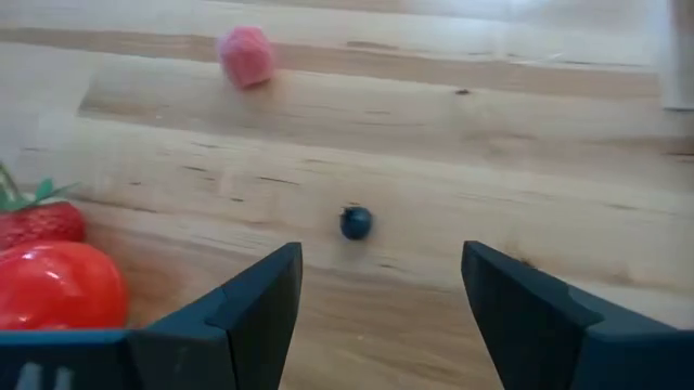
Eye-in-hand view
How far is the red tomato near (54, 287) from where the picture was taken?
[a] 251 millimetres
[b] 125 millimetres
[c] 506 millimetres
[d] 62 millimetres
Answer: b
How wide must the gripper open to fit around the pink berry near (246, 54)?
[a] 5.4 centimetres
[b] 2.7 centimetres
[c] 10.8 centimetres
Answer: b
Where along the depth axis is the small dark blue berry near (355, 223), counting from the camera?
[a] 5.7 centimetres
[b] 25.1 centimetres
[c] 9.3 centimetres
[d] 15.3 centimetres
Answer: d
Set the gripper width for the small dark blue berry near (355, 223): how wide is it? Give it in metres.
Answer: 0.015 metres.
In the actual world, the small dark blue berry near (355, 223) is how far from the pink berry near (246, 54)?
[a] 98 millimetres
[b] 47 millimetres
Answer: a
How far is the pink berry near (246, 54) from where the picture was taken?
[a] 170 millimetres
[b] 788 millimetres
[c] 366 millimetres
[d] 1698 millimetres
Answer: a
